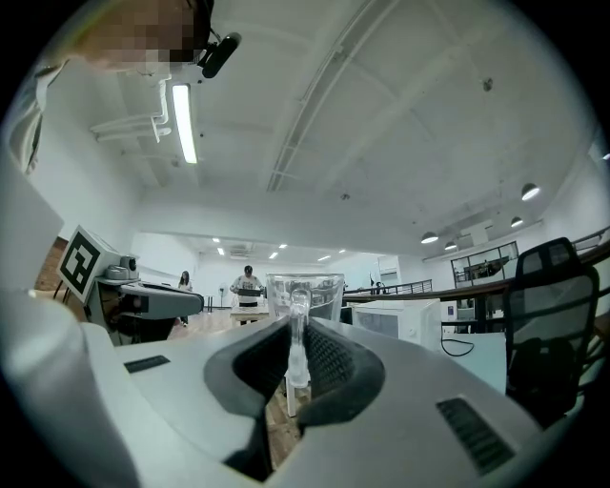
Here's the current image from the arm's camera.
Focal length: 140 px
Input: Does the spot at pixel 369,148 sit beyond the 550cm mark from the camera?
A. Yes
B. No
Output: B
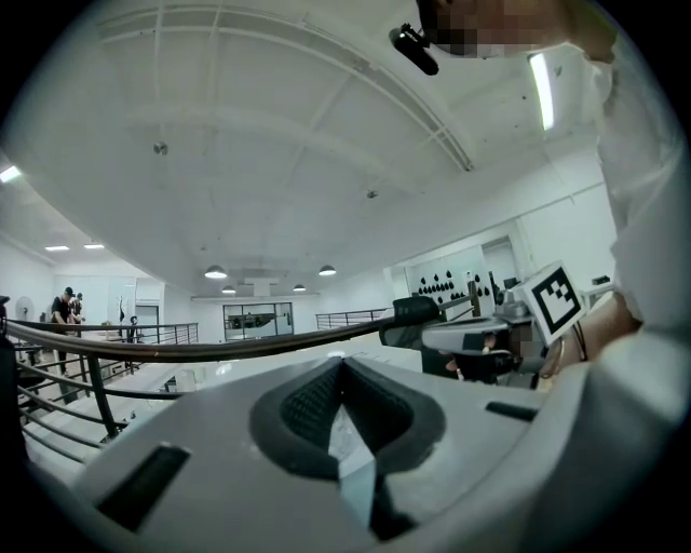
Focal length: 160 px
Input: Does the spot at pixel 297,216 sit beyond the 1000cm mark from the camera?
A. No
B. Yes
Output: A
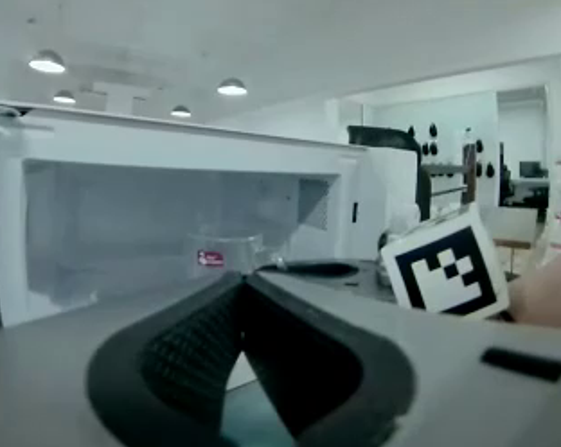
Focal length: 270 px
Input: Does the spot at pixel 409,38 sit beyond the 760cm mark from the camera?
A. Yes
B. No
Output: B
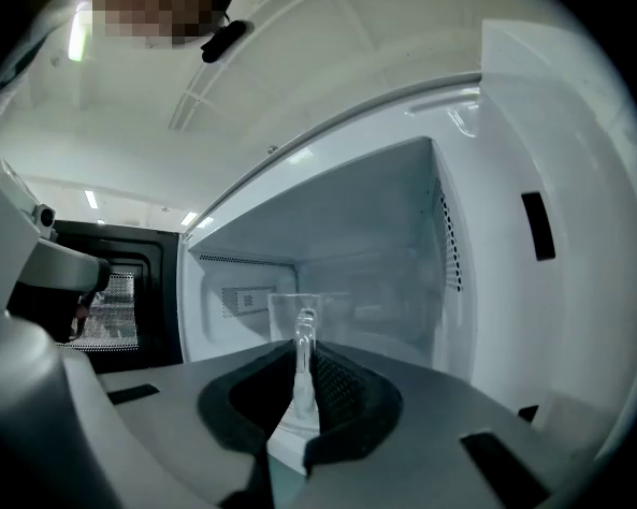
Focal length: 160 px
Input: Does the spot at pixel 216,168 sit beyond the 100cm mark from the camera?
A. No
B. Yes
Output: B
